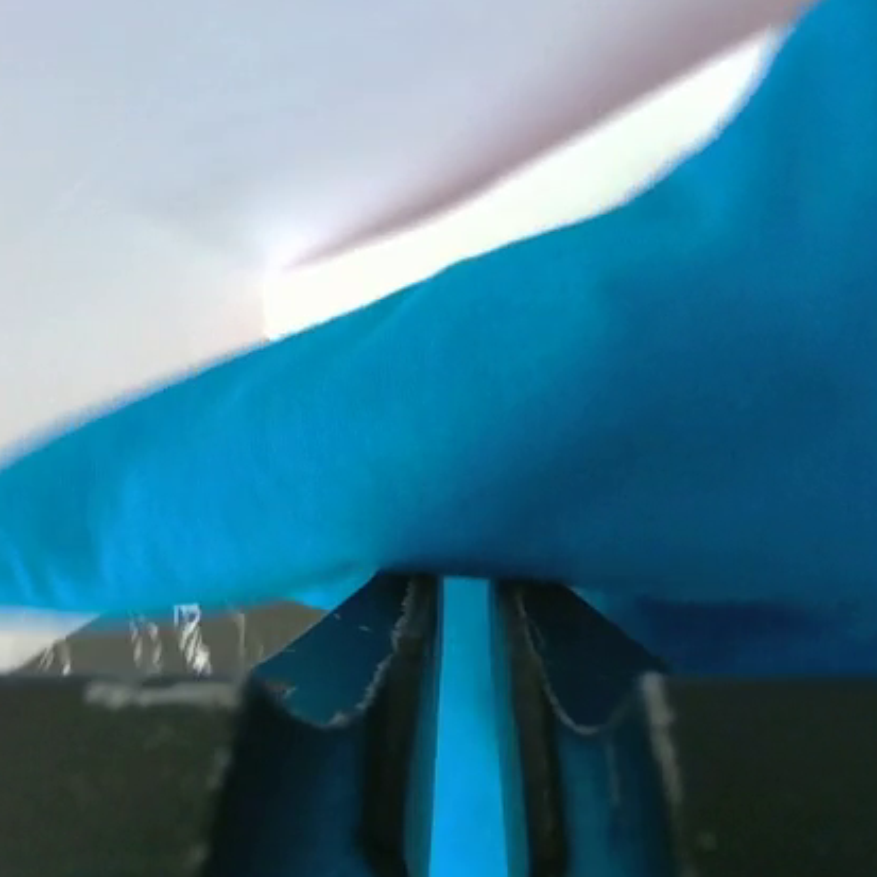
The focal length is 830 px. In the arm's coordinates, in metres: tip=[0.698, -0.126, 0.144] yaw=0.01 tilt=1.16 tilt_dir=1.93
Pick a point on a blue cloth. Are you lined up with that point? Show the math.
Blue cloth: pixel (678, 419)
Spot straight below the gripper: (463, 535)
Gap right in the image ≈ 0.048 m
Gap up in the image ≈ 0.015 m
Image right, in the arm's axes = (cos(yaw), sin(yaw)) = (cos(0.01), sin(0.01)) = (1.000, 0.010)
Image up, in the arm's axes = (-sin(yaw), cos(yaw)) = (-0.010, 1.000)
Move = gap right · image right + gap up · image up = 0.048 · (1.000, 0.010) + 0.015 · (-0.010, 1.000) = (0.048, 0.015) m
Goal = tip + move = (0.698, -0.126) + (0.048, 0.015) = (0.746, -0.111) m
Distance to move = √(0.048² + 0.015²) = 0.050 m
Lined up (within 0.02 m)? 0.050 ≥ 0.02, so no
